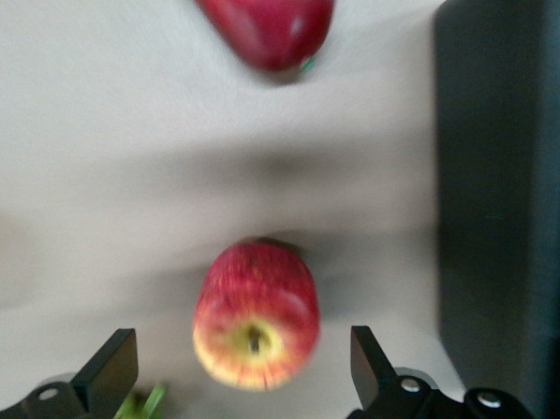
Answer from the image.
the apple at pixel [257, 314] z-depth: 17.1 cm.
